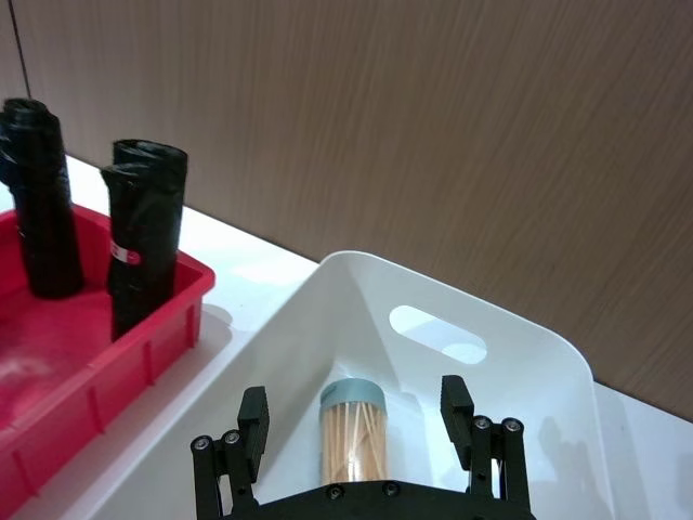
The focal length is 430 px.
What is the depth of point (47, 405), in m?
0.224
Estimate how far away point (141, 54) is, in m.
0.463
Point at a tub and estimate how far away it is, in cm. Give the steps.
Location: (349, 439)
Edge pixels: (321, 431), (386, 430)
Apparent span = √((386 - 321)² + (431 - 430)²) = 65 px
Actual span ≈ 4.5 cm
Depth = focal length · actual span / apparent span = 430 · 4.5 / 65 = 29.8 cm
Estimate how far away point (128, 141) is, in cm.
28.3
